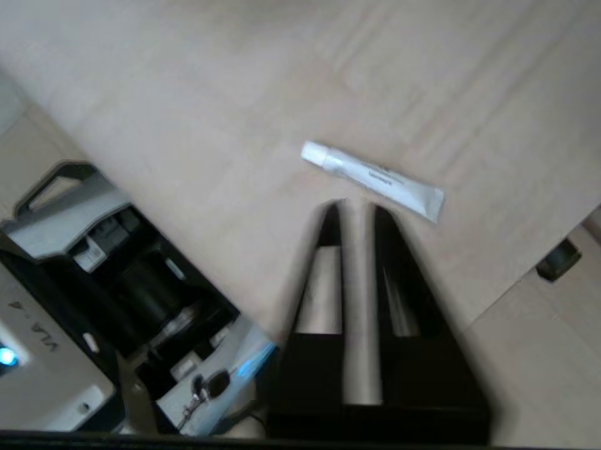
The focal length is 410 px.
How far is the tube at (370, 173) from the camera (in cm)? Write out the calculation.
True span ≈ 7.7 cm
Opposite edges: (305, 142), (441, 208)
Span in the image = √((441 - 305)² + (208 - 142)²) = 151 px
Depth = focal length · true span / span in the image = 410 · 7.7 / 151 = 20.9 cm
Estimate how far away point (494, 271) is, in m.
0.208
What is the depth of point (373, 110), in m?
0.205
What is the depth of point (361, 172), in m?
0.204
